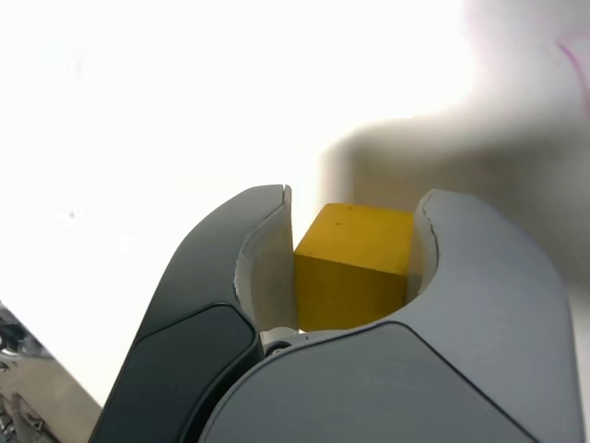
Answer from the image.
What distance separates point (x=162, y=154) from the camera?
I'd say 0.224 m.

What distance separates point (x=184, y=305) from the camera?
I'd say 0.076 m.

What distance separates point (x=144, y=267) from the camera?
I'd say 0.293 m.

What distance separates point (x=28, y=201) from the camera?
I'd say 0.309 m.

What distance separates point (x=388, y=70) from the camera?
I'd say 0.153 m.

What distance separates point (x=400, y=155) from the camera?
I'd say 0.169 m.

